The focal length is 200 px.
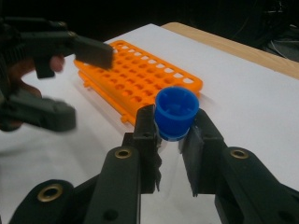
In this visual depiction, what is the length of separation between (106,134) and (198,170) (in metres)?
0.26

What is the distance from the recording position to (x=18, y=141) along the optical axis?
1.077ft

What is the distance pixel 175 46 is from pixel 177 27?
172 mm

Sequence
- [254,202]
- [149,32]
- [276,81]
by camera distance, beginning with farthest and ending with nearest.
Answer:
[149,32] → [276,81] → [254,202]

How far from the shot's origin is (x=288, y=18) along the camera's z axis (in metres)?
1.71

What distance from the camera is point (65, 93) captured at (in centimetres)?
41.2

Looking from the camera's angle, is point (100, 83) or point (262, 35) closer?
point (100, 83)

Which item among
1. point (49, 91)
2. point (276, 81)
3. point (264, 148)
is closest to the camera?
point (264, 148)

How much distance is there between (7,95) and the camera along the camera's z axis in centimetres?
13.9

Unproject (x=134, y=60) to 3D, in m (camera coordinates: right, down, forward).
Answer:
(-0.030, -0.098, 0.390)

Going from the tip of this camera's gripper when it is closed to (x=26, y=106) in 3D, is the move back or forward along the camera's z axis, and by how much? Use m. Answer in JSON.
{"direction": "forward", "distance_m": 0.018}

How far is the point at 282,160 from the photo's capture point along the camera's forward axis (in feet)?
0.85

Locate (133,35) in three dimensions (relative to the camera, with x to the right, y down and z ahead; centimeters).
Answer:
(-4.7, -22.0, 58.6)

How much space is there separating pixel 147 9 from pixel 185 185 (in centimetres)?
129.5

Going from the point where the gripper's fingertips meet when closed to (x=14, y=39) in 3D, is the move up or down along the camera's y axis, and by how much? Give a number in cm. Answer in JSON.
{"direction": "up", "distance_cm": 7.1}

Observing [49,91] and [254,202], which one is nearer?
[254,202]

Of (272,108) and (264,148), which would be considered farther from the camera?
(272,108)

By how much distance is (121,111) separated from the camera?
1.076 ft

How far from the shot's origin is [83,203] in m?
0.06

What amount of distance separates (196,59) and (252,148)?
0.25 meters

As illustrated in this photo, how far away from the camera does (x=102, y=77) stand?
360 mm

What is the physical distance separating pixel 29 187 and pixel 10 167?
53mm

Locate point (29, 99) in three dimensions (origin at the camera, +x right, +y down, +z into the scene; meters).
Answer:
(-0.080, -0.008, 0.134)

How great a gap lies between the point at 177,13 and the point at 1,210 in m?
1.66

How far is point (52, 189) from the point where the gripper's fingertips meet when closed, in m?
0.07

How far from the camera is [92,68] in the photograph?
38.6cm

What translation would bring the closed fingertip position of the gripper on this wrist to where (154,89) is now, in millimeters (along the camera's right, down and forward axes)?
(-1, -42, 206)
